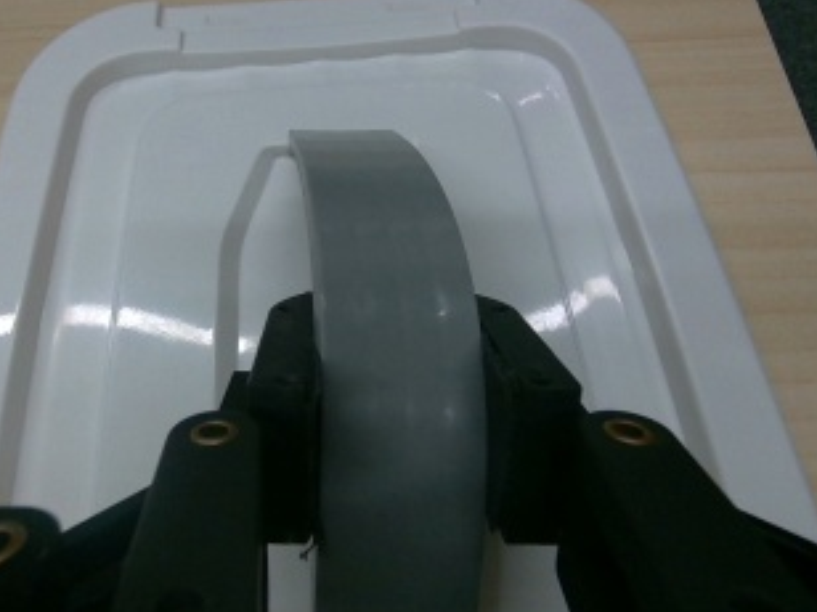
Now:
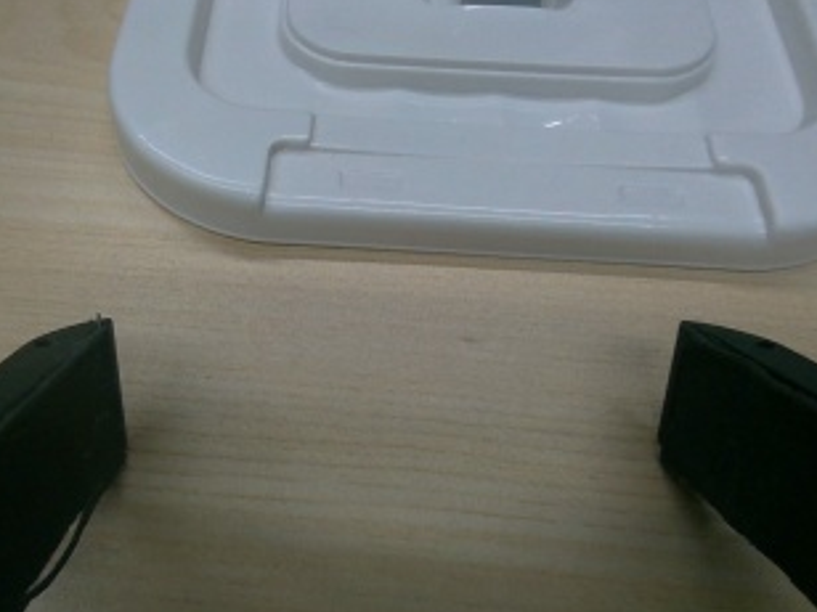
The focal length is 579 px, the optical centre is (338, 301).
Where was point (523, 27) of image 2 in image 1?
out of view
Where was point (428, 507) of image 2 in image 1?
out of view
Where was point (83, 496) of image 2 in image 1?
on the gripper
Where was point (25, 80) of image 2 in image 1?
out of view
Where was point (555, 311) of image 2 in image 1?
out of view
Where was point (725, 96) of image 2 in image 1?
out of view
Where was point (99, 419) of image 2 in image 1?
on the gripper
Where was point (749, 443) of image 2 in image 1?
on the gripper
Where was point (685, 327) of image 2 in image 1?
on the gripper
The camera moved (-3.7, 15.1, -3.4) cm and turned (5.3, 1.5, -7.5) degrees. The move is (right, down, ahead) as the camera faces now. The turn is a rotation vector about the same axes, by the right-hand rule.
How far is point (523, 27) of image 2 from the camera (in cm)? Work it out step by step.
In image 1: out of view, so can't triangulate
Depth by eye ≈ 12.7 cm
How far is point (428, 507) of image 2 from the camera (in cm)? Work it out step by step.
In image 1: out of view, so can't triangulate
Depth by eye ≈ 9.1 cm
